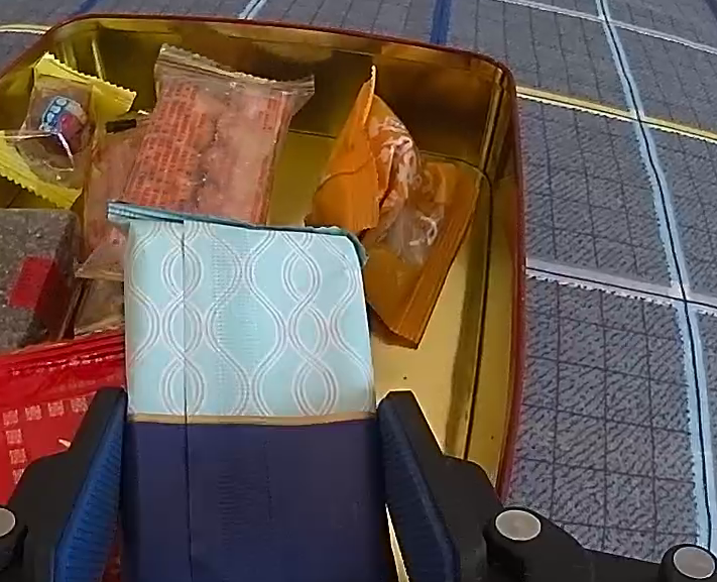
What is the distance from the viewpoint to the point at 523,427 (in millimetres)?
173

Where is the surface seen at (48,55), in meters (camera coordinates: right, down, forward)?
(-0.117, -0.091, 0.205)

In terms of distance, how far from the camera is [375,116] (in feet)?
0.65

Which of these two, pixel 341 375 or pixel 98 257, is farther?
pixel 98 257

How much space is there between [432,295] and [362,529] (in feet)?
0.32

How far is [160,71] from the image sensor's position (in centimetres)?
20.0

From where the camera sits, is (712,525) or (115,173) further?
(115,173)

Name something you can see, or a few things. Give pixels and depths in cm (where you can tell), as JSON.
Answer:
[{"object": "gold-lined tin", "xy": [503, 186]}, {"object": "blue packet", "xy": [251, 469], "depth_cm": 10.9}]

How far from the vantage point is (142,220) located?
0.422 feet

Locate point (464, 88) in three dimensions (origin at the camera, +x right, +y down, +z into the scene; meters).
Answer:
(0.039, -0.071, 0.210)

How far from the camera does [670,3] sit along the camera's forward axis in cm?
37.7

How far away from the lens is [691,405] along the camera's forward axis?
17.9 cm

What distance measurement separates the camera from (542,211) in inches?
9.00

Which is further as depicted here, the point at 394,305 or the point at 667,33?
the point at 667,33

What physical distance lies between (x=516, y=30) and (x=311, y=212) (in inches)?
7.81

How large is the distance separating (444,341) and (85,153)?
137 millimetres

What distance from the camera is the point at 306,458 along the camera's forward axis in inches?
4.44

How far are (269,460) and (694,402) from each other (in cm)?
14.3
